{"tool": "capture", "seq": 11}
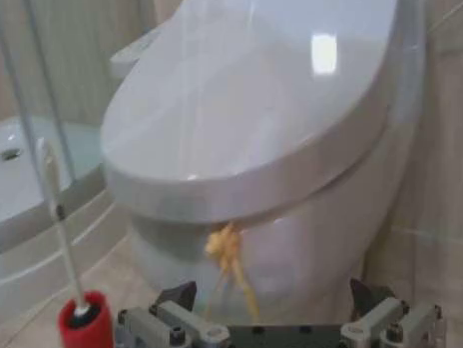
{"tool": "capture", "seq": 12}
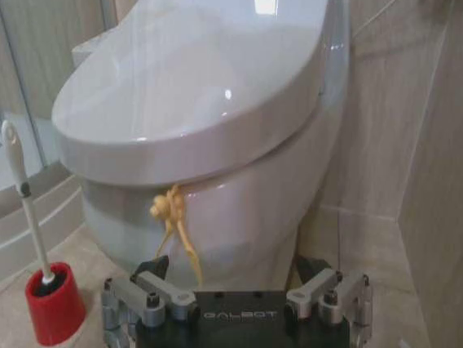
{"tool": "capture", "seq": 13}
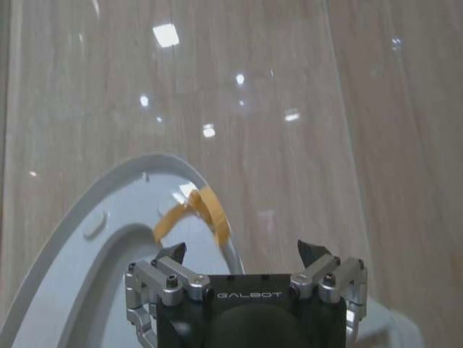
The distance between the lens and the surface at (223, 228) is 324 millimeters.
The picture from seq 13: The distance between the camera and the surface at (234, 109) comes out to 682 millimeters.
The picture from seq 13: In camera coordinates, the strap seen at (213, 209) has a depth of 328 millimeters.
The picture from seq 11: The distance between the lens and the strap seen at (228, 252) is 291 millimeters.
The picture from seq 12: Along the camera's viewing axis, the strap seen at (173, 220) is 248 millimeters out.
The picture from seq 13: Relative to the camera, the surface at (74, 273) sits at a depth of 363 millimeters.
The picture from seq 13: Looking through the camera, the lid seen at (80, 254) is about 374 millimeters away.
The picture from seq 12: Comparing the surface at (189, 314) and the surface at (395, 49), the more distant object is the surface at (395, 49).
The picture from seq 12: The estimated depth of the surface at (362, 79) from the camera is 764 millimeters.
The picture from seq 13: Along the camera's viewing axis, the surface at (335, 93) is 658 millimeters out.
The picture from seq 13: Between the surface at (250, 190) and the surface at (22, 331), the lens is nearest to the surface at (22, 331).
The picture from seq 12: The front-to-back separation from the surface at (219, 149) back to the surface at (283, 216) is 77 millimeters.
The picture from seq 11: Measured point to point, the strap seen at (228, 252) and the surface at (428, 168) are 688 millimeters apart.
